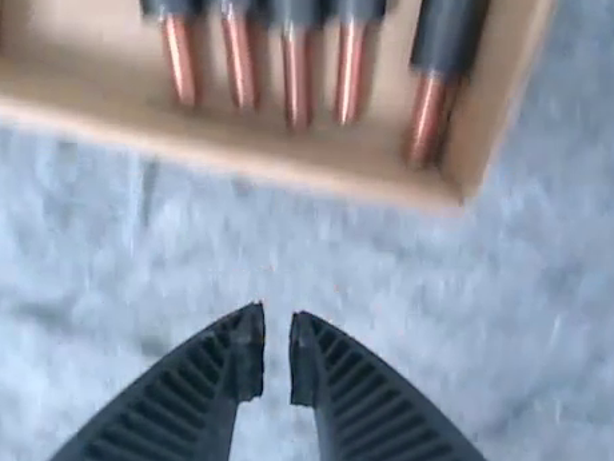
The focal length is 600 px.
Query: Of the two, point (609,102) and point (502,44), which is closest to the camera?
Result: Going with point (502,44).
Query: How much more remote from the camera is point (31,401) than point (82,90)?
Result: Approximately 43 millimetres.
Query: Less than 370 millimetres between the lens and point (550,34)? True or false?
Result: true
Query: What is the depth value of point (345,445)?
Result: Somewhere near 94 millimetres.
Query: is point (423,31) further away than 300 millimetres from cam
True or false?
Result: false
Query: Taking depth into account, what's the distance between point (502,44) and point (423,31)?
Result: About 24 millimetres, straight-line.
